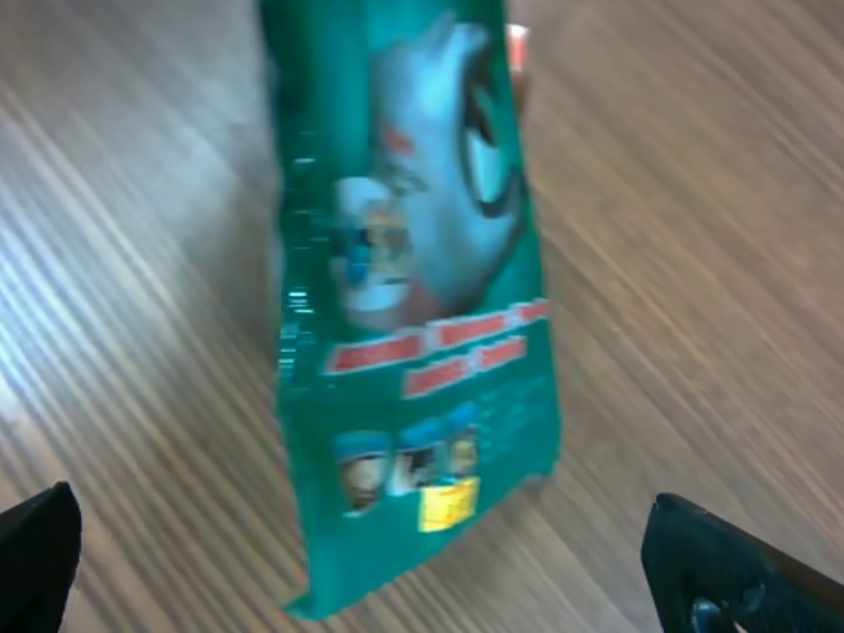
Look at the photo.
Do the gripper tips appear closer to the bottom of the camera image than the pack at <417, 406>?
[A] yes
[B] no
A
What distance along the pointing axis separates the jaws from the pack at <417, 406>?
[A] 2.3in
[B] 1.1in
A
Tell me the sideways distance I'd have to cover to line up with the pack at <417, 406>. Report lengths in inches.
Right: 0.6in
